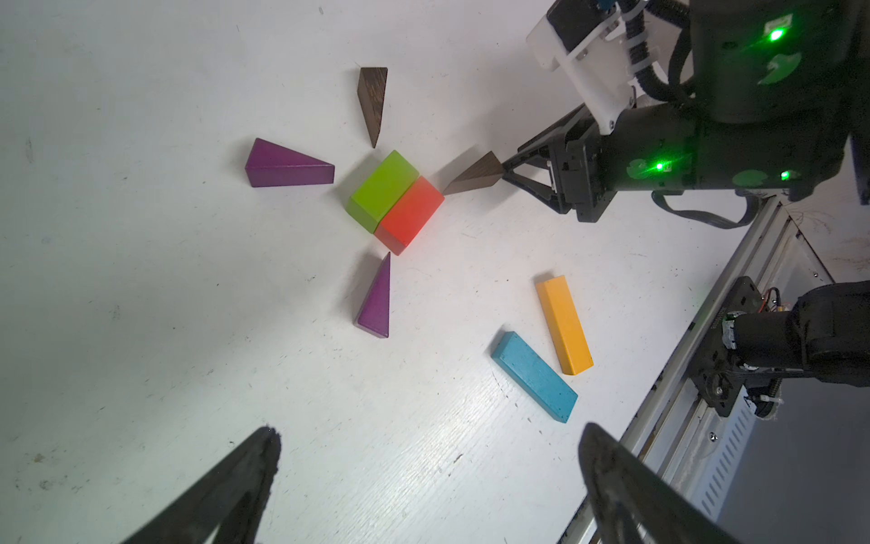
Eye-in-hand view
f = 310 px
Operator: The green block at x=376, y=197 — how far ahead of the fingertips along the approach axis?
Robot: approx. 18.6 centimeters
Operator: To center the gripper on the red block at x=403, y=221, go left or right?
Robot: left
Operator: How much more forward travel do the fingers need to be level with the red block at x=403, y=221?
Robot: approx. 18.1 centimeters
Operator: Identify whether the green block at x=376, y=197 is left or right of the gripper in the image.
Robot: left
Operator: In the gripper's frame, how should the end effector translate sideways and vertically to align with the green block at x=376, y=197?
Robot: 4.4 centimeters left, then 2.3 centimeters up
